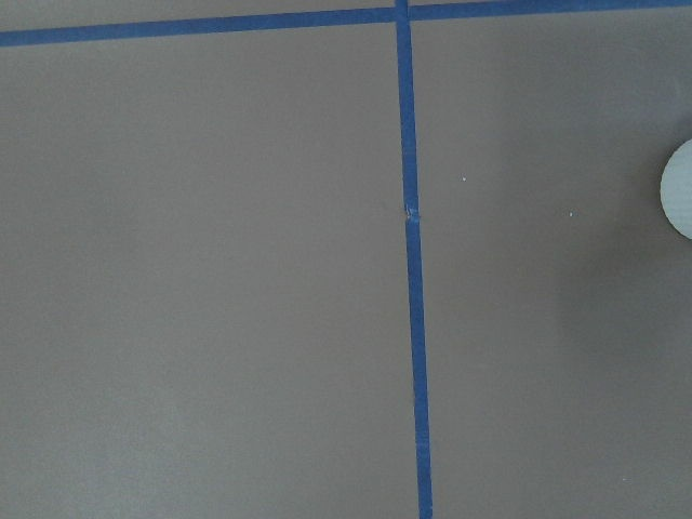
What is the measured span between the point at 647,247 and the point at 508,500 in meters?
0.208

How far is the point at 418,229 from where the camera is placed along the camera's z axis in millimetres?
352

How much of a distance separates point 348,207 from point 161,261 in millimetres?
137

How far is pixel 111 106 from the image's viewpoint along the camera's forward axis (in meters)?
0.345

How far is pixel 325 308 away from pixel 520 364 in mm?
145

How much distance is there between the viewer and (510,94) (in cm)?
34.4

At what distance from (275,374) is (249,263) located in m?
0.082

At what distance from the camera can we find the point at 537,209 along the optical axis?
0.351 metres

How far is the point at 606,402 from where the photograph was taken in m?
0.362

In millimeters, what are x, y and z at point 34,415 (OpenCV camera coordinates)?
(-227, 111, 363)

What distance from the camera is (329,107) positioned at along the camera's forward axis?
34.5 cm

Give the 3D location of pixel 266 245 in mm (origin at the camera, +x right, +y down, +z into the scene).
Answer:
(-56, -12, 353)

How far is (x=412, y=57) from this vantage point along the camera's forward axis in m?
0.342

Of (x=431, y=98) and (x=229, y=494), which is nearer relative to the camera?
(x=431, y=98)

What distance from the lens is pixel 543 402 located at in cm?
36.3

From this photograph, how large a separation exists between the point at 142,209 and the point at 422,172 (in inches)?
7.74

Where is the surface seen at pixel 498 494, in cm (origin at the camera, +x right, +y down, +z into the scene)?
(11.2, 17.0, 36.8)

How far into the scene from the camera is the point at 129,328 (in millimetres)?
358

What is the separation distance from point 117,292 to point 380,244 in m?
0.189

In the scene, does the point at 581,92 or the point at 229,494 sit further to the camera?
the point at 229,494
